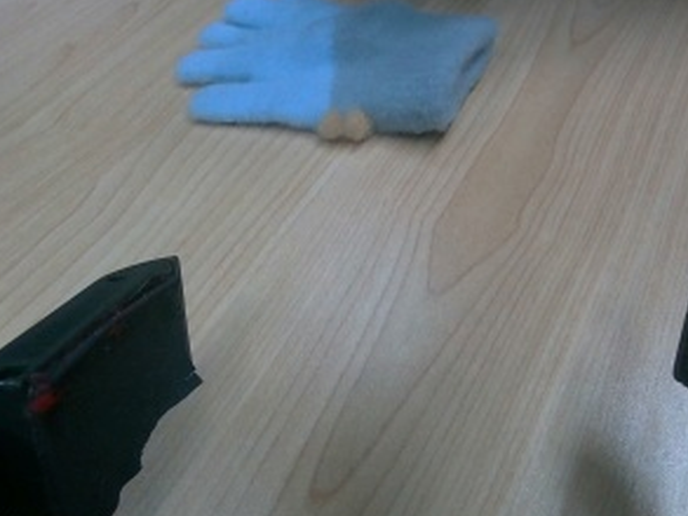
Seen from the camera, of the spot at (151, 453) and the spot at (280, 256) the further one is the spot at (280, 256).
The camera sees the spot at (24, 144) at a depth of 22 centimeters.
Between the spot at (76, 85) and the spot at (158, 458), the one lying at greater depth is the spot at (76, 85).
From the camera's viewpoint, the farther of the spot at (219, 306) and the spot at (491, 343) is the spot at (219, 306).
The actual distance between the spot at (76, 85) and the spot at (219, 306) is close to 15 centimeters.
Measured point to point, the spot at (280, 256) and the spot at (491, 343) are 7 centimeters apart.
